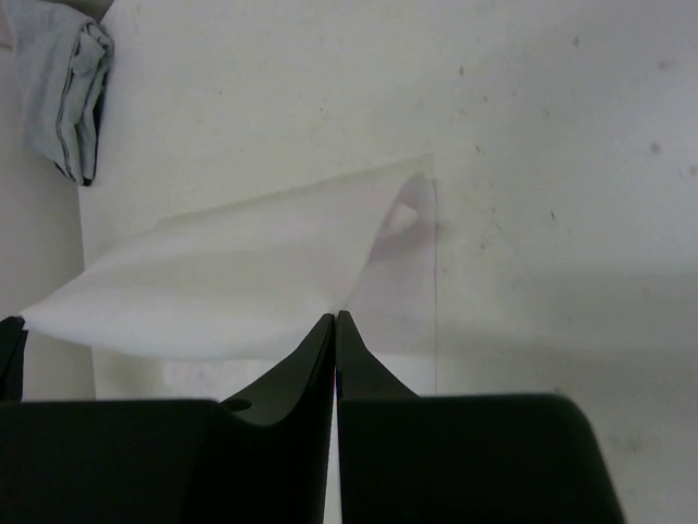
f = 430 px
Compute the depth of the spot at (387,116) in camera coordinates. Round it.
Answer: 24cm
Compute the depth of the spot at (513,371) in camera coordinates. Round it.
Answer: 20cm
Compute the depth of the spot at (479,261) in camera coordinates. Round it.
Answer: 21cm
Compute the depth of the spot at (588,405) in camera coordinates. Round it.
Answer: 18cm
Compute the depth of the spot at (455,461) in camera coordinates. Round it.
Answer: 3cm
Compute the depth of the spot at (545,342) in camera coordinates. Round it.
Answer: 19cm
